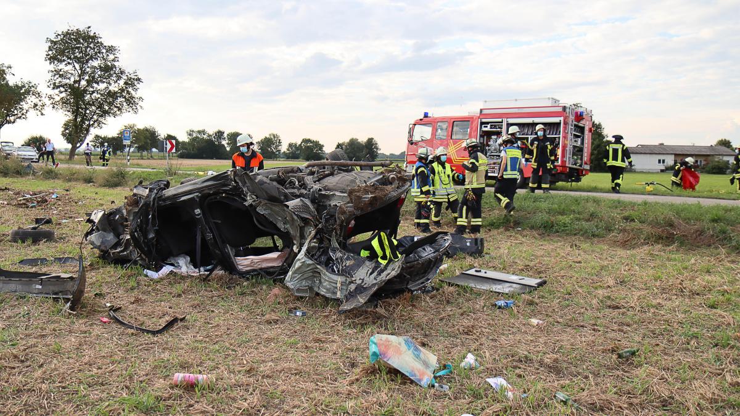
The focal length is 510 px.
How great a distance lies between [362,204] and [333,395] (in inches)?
63.6

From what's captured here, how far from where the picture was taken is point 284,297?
442 centimetres

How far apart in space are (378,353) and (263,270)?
6.99 feet

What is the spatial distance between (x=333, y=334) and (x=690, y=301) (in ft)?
10.5

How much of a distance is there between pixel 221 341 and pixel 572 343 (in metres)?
2.44

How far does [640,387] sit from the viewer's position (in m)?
2.86

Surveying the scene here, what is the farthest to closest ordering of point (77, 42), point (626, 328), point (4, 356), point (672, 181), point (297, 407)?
point (77, 42) → point (672, 181) → point (626, 328) → point (4, 356) → point (297, 407)

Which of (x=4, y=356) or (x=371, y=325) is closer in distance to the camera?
(x=4, y=356)

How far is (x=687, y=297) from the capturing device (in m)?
4.62

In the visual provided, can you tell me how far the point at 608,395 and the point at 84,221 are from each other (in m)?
8.34

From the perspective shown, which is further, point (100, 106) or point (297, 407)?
point (100, 106)

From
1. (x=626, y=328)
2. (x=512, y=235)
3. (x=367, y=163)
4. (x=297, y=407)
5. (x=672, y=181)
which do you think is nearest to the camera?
(x=297, y=407)

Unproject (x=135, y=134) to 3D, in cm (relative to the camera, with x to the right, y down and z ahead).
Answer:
(-2962, -926, 6397)

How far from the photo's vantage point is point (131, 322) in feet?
12.7

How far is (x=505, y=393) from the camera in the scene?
276 centimetres

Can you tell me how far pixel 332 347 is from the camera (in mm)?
3418

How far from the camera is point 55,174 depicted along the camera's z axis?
60.2 ft

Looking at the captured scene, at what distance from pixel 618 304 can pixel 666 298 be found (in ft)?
1.73

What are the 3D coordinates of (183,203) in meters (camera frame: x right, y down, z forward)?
(-1.77, -0.04, 4.81)

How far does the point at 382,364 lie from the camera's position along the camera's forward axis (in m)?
3.02

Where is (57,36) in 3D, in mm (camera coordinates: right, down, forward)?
(-21462, -11799, 34750)

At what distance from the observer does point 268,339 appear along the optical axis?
358 cm
